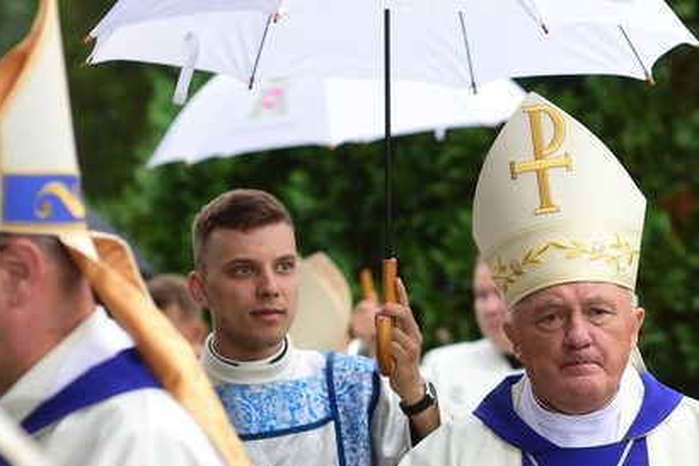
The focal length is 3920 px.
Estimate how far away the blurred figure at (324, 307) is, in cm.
1419.5
